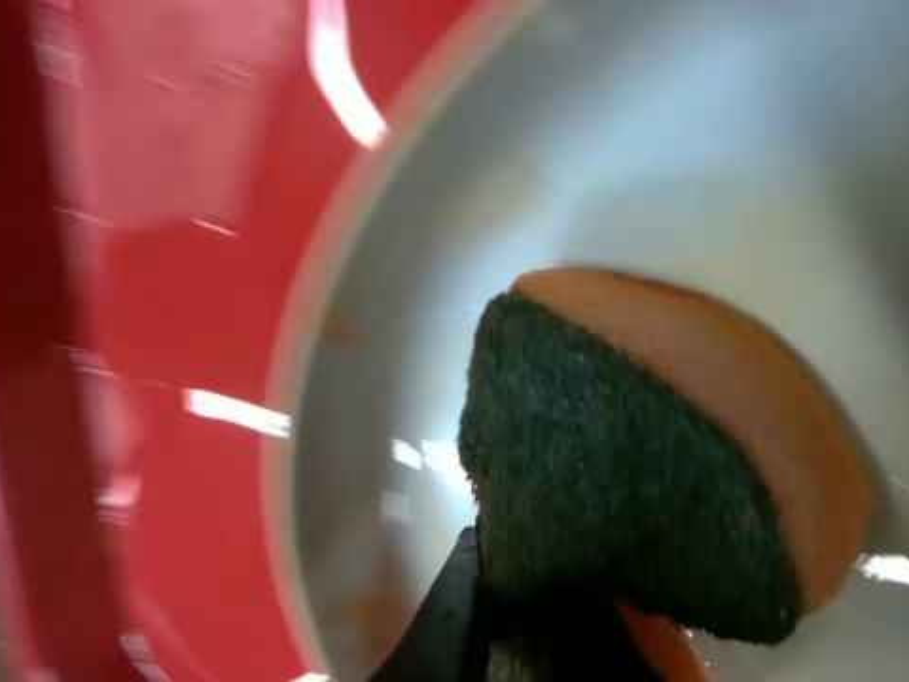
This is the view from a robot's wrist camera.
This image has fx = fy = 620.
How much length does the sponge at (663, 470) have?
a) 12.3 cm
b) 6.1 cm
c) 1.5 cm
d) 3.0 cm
b
